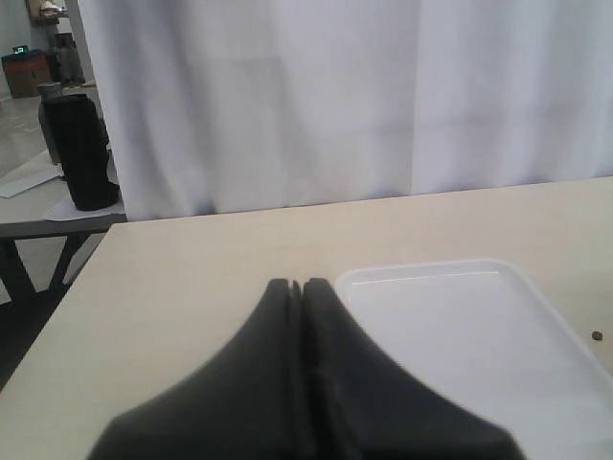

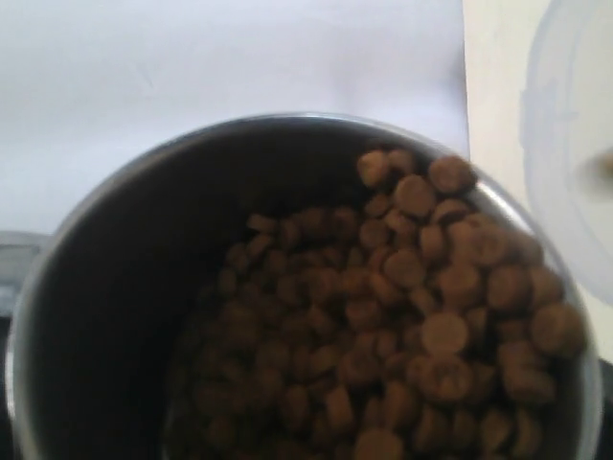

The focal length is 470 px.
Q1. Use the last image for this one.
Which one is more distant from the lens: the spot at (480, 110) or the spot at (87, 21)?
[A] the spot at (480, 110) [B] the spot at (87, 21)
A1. [A]

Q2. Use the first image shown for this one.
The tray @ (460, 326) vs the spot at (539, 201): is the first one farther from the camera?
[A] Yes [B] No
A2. [B]

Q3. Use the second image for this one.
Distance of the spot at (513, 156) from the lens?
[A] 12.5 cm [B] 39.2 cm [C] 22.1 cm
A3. [B]

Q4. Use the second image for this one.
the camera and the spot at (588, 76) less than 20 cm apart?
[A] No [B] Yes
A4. [A]

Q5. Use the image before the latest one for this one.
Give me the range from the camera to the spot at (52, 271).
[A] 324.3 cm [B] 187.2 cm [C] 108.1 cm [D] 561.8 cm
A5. [C]

